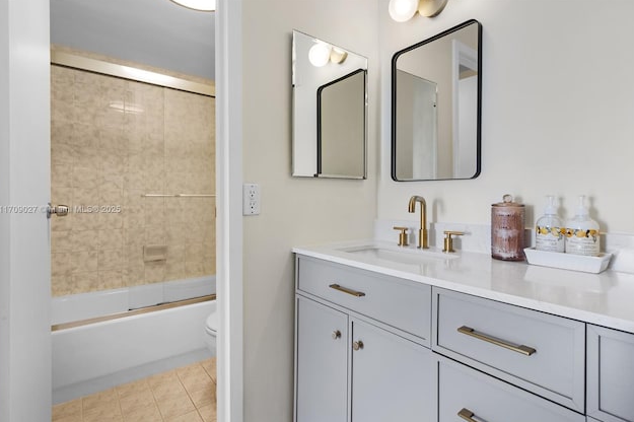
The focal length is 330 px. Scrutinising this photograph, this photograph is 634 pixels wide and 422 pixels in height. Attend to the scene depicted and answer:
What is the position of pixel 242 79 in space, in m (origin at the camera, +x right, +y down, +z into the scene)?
(-0.29, -0.52, 1.29)

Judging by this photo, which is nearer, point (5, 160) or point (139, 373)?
point (5, 160)

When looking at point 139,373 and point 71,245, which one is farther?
point 71,245

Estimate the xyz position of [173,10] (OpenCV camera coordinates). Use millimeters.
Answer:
(-925, -1295, 2114)

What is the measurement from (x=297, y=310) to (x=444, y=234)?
2.40 feet

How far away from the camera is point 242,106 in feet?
4.23

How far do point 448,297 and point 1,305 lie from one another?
4.34ft

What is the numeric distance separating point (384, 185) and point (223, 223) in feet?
2.93

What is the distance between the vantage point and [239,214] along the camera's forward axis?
1.28m

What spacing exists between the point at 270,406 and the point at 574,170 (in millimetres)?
1479

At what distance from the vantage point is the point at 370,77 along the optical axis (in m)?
1.73

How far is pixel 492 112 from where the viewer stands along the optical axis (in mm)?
1347

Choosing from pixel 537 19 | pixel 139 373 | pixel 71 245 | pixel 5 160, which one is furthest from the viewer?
pixel 71 245

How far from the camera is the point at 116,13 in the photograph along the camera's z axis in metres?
2.14

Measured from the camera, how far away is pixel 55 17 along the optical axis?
85.4 inches

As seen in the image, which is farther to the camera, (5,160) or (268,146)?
(268,146)

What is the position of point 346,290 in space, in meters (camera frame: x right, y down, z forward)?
(0.11, 0.29, 1.21)

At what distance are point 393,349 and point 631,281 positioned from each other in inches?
27.1

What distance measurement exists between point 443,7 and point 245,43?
0.92 meters

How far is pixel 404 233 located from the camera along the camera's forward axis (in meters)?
1.59

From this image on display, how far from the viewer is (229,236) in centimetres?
126

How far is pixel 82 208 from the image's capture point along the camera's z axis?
263cm

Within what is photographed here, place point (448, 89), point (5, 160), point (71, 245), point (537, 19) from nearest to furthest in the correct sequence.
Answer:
point (5, 160), point (537, 19), point (448, 89), point (71, 245)
